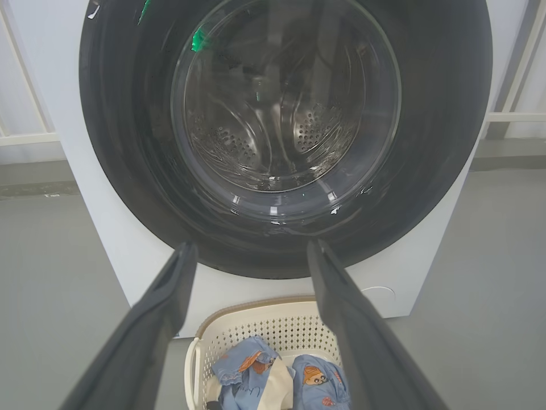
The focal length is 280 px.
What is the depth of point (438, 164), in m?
0.372
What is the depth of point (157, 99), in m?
0.347
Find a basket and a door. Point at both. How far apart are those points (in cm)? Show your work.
Basket: pixel (260, 331), depth: about 55.6 cm
Door: pixel (135, 143), depth: about 35.3 cm
Difference across the image: about 36.8 cm
Depth difference = 55.6 - 35.3 = 20.3 cm
Straight-line distance = sqrt(difference across the image^2 + depth difference^2) = sqrt(36.8^2 + 20.3^2) = 42.0 cm
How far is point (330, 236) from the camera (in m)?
0.435
